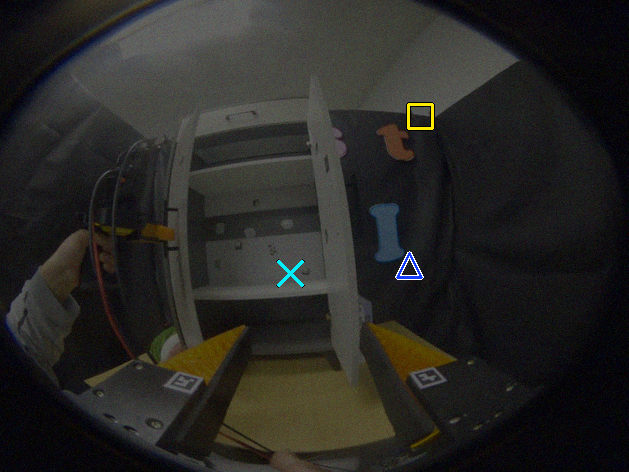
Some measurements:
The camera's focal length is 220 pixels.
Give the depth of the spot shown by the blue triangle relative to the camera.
approx. 963 mm

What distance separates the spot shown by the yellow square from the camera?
approx. 989 mm

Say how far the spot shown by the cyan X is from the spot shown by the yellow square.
approx. 1293 mm

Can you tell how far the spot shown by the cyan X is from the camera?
approx. 884 mm

